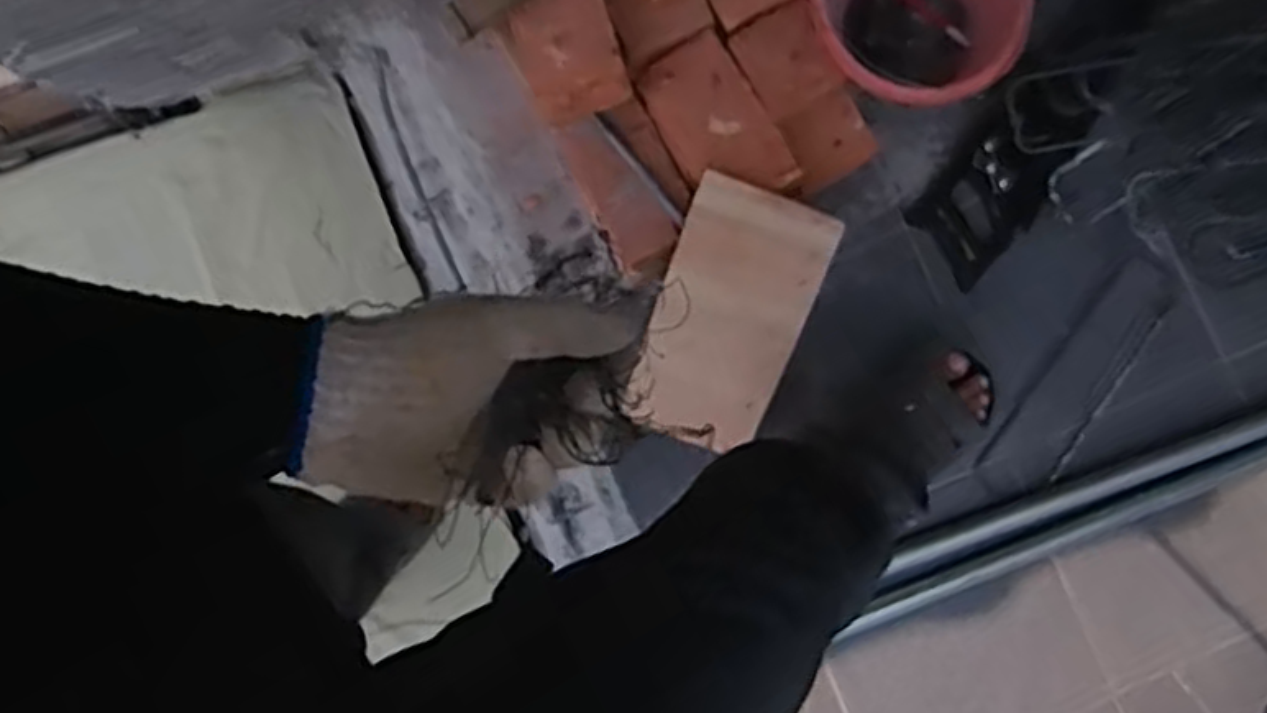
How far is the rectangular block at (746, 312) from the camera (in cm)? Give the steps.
Opposite edges: (777, 195), (679, 440)
Actual size ≈ 30.2 cm
Size in pixels = √((777 - 679)² + (440 - 195)²) = 264 px
Focal length ≈ 1020 px
Distance = focal length × actual size / size in pixels = 1020 × 30.2 / 264 = 116.7 cm
